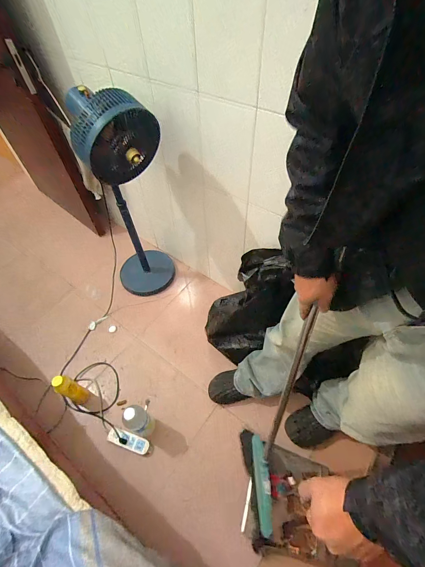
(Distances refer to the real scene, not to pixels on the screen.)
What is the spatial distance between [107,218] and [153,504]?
1292 mm

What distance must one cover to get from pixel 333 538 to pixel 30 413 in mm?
1048

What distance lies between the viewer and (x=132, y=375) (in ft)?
3.770

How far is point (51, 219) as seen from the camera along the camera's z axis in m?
1.675

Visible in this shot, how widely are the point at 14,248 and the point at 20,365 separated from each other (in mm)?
687

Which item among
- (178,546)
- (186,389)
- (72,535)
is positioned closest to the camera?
(72,535)

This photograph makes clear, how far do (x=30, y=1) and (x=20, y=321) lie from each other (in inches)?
47.12

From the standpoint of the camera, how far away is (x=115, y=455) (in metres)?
0.965

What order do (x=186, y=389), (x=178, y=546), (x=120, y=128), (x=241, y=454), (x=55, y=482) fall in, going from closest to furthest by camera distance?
(x=55, y=482) → (x=120, y=128) → (x=178, y=546) → (x=241, y=454) → (x=186, y=389)

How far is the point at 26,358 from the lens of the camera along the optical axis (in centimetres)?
117.3

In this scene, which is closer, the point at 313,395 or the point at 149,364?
the point at 313,395

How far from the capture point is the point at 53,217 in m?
1.686

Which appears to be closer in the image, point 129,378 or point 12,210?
point 129,378

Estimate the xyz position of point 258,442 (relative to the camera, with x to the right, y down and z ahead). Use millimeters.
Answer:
(160, 552, 947)

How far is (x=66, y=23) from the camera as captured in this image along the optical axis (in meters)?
0.884

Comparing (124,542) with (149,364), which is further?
(149,364)

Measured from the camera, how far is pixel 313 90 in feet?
1.052

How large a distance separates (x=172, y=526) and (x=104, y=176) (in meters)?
1.143

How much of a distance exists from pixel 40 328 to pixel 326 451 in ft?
4.164

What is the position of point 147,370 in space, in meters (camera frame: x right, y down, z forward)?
(-0.276, 0.370, 1.164)

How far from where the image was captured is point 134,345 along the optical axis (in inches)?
48.73

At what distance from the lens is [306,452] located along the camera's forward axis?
3.131 ft

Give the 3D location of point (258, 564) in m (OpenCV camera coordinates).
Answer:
(0.138, 0.833, 0.810)
